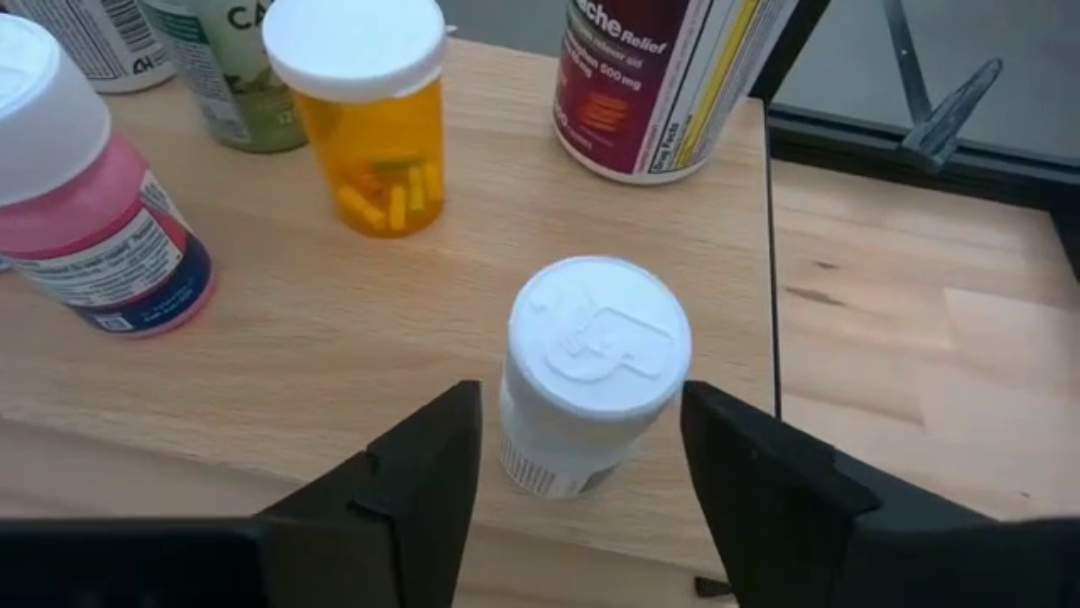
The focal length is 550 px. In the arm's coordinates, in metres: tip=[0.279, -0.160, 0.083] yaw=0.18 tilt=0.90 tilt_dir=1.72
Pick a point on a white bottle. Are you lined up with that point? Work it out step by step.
White bottle: at (589, 372)
Going straight down, the gripper lands at: (592, 401)
Gap right in the picture ≈ -0.003 m
Gap up in the picture ≈ -0.003 m
Picture right, in the arm's axes = (cos(yaw), sin(yaw)) = (cos(0.18), sin(0.18)) = (0.984, 0.179)
Picture up, in the arm's axes = (-sin(yaw), cos(yaw)) = (-0.179, 0.984)
Move = gap right × picture right + gap up × picture up = -0.003 × (0.984, 0.179) + (-0.003) × (-0.179, 0.984) = (-0.002, -0.003) m
New position = tip + move = (0.279, -0.160) + (-0.002, -0.003) = (0.277, -0.163) m
Distance to move = √((-0.002)² + (-0.003)²) = 0.004 m
Lined up (within 0.02 m)? 0.004 < 0.02, so yes
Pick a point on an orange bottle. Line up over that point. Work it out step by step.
Orange bottle: at (375, 125)
Going straight down, the gripper lands at: (592, 401)
Gap right in the picture ≈ -0.054 m
Gap up in the picture ≈ 0.074 m
Picture right, in the arm's axes = (cos(yaw), sin(yaw)) = (cos(0.18), sin(0.18)) = (0.984, 0.179)
Picture up, in the arm's axes = (-sin(yaw), cos(yaw)) = (-0.179, 0.984)
Move = gap right × picture right + gap up × picture up = -0.054 × (0.984, 0.179) + 0.074 × (-0.179, 0.984) = (-0.066, 0.063) m
New position = tip + move = (0.279, -0.160) + (-0.066, 0.063) = (0.213, -0.097) m
Distance to move = √((-0.066)² + 0.063²) = 0.091 m
Lined up already (within 0.02 m)? 0.091 ≥ 0.02, so no
